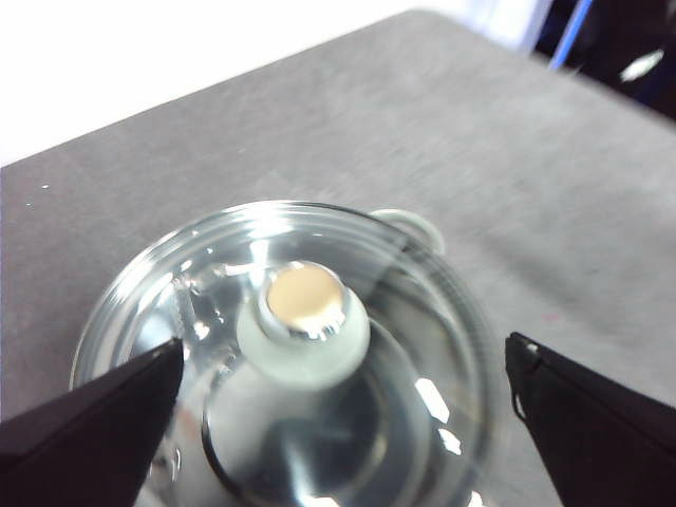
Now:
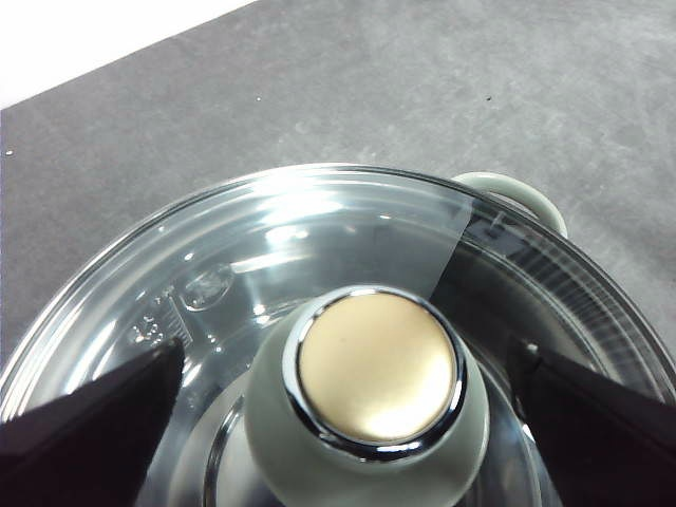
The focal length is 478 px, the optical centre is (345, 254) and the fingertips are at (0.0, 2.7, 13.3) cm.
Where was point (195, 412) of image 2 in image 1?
[205, 361]
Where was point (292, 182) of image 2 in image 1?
[265, 211]
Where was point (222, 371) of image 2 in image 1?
[221, 335]
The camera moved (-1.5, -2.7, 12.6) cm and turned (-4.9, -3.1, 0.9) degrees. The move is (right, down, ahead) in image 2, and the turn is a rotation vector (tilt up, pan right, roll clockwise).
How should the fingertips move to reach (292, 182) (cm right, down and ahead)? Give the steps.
In image 1: (265, 211)
Lens distortion: small, but there's too little parallax to triangulate reliably
Estimated depth: about 22.9 cm
Right of the camera = (x - centre x) * depth / focal length = (292 - 345) * 22.9 / 478 = -2.5 cm
Down from the camera = (y - centre y) * depth / focal length = (182 - 254) * 22.9 / 478 = -3.4 cm
From the fingertips = (right, down, depth) - fingertips = (-2.5, -3.4, 22.9) - (0.0, 2.7, 13.3) = (-2.5, -6.1, 9.6) cm
Would the fingertips close on that exact spot? no
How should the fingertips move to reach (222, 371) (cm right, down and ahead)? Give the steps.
In image 1: (221, 335)
Lens distortion: small
With the camera's turn undone = (221, 335) rotated by (4.9, 3.1, -0.9) degrees = (250, 294)
Disparity in y = 294 - 371 = -77 px
Pixels from centre = 294 - 254 = 40 px
Depth = (focal length * move down - pixels from centre * move ahead) / disparity = (478 * (-2.7) - 40 * 12.6) / (-77) = (-1290.6 - 504) / (-77) = -1794.6 / (-77) = 23.3 cm
Right of the camera = (x - centre x) * depth / focal length = (222 - 345) * 23.3 / 478 = -6.0 cm
Down from the camera = (y - centre y) * depth / focal length = (371 - 254) * 23.3 / 478 = 5.7 cm
From the fingertips = (right, down, depth) - fingertips = (-6.0, 5.7, 23.3) - (0.0, 2.7, 13.3) = (-6.0, 3.0, 10.0) cm
Would the fingertips close on that exact spot? no
